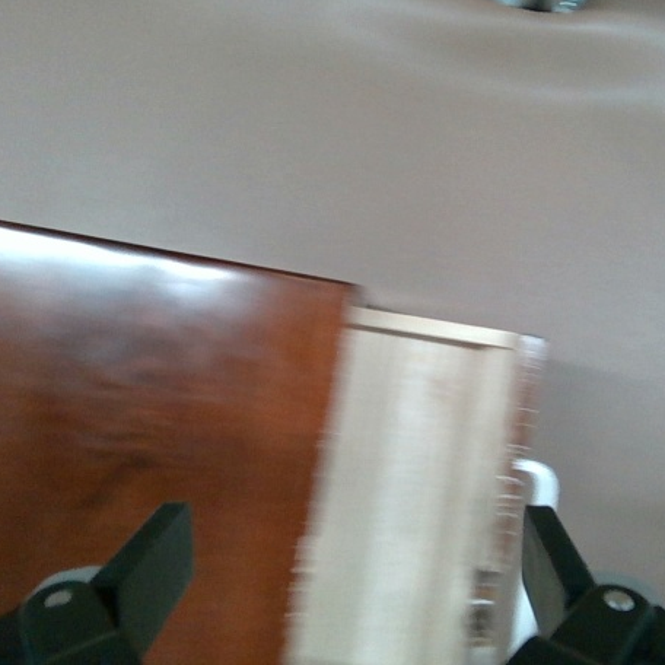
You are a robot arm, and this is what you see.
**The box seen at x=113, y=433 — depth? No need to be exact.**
31 cm

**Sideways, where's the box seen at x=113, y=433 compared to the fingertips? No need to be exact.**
left: 14 cm

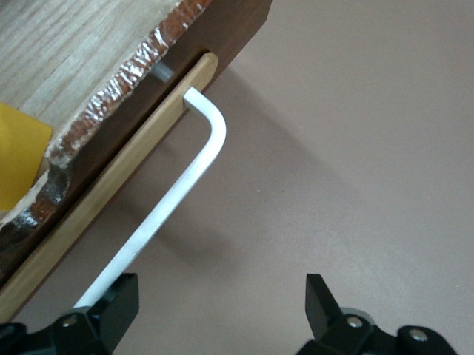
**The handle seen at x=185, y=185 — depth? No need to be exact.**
13 cm

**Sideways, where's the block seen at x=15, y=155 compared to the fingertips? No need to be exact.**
left: 14 cm

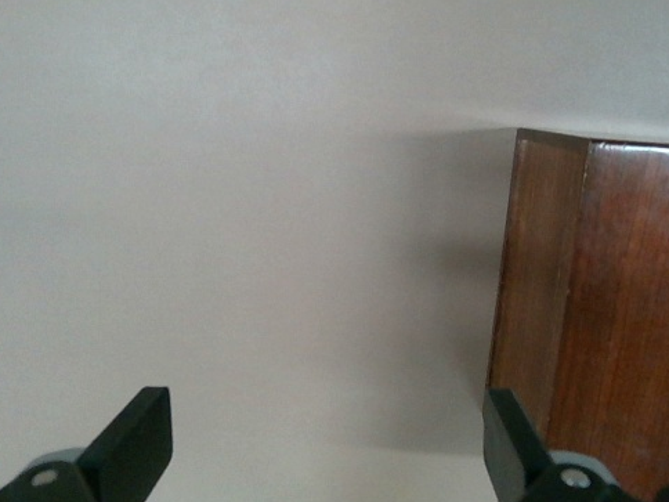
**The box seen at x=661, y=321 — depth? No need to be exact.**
40 cm

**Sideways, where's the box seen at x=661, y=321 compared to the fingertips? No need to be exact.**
right: 24 cm

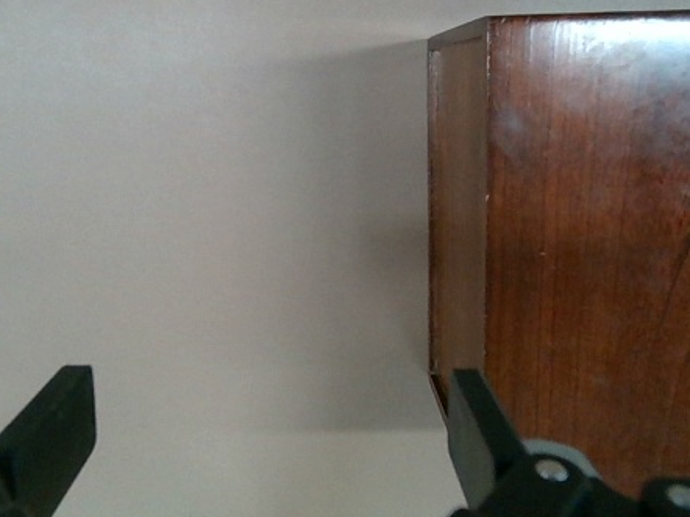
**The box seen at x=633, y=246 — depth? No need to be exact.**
39 cm

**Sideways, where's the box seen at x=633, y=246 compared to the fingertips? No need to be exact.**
right: 22 cm

